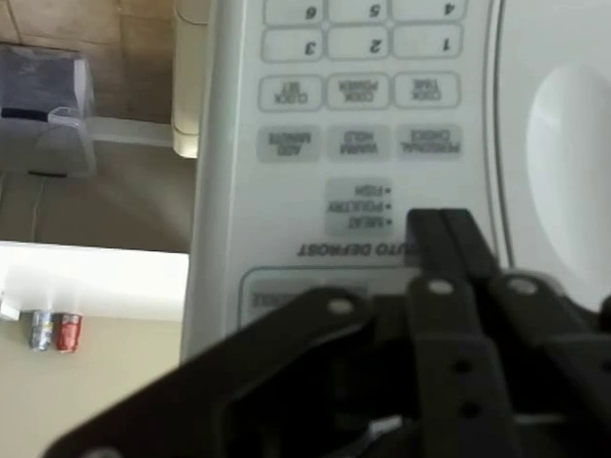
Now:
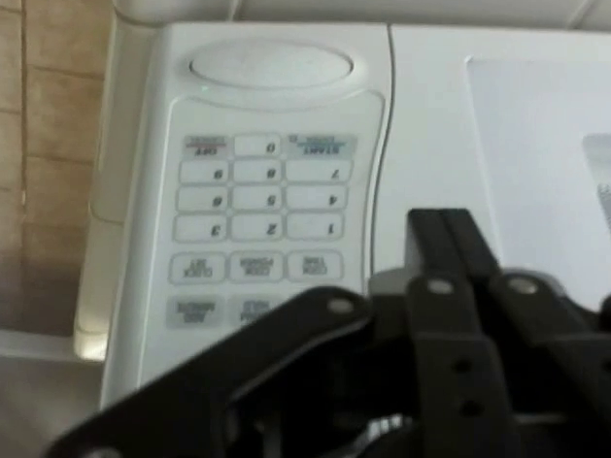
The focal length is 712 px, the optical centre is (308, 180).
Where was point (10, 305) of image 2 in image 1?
[116, 95]
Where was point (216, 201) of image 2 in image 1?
[309, 12]
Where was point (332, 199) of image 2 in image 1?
[448, 7]
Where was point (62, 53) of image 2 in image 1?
out of view
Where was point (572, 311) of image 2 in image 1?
on the gripper
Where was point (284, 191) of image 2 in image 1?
out of view
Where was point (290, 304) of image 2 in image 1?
on the gripper
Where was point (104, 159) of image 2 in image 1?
out of view
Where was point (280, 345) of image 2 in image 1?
on the gripper
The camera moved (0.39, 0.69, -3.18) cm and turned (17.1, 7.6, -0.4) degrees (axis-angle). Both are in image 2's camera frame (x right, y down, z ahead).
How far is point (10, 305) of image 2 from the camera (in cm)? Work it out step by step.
Same point in image 1: (116, 95)
Lens distortion: small
With the camera's turn undone = (116, 95) rotated by (-17.1, -7.6, 0.4) degrees = (7, 309)
Shift in y = 309 − 305 = 4 px, too small to triangulate
Depth by eye ≈ 233.9 cm
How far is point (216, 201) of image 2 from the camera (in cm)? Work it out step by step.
Same point in image 1: (309, 12)
Lens distortion: small
With the camera's turn undone = (309, 12) rotated by (-17.1, -7.6, 0.4) degrees = (215, 227)
Shift in y = 227 − 201 = 26 px
Pixels from centre = 227 − 180 = 47 px
Depth = (focal length × move down − pixels from centre × move ahead) ÷ shift = (712 × 0.69 − 47 × (-3.18)) ÷ 26 = (491.28 − (-149.46)) ÷ 26 = 640.74 ÷ 26 = 24.6 cm
